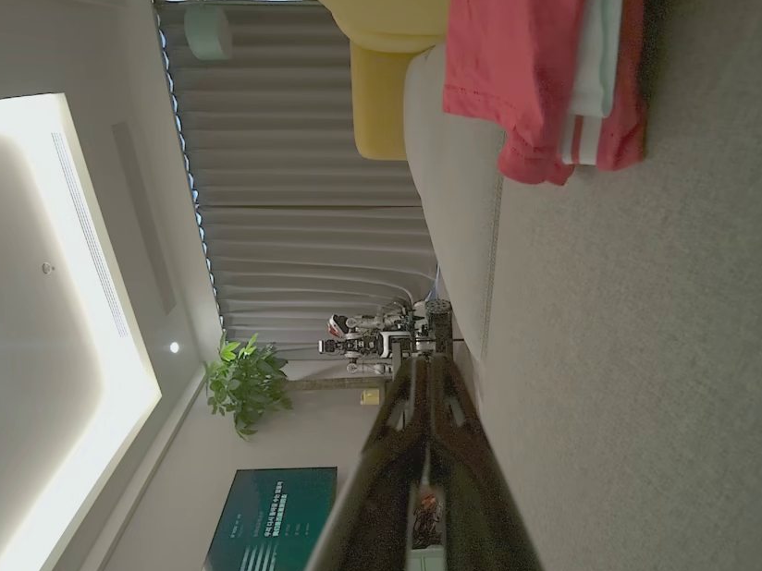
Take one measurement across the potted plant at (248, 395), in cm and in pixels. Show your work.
True size ≈ 71.6 cm
Edge pixels: (243, 346), (253, 432)
Size in the image = √((253 - 243)² + (432 - 346)²) = 87 px
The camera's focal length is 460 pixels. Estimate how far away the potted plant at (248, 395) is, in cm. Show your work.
Depth = focal length × true size / size in the image = 460 × 71.6 / 87 = 378.6 cm
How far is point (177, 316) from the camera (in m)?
4.13
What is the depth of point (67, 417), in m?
2.96
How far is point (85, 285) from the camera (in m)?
3.11
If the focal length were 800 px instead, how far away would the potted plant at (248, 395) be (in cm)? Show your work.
Depth = focal length × true size / size in the image = 800 × 71.6 / 87 = 658.4 cm
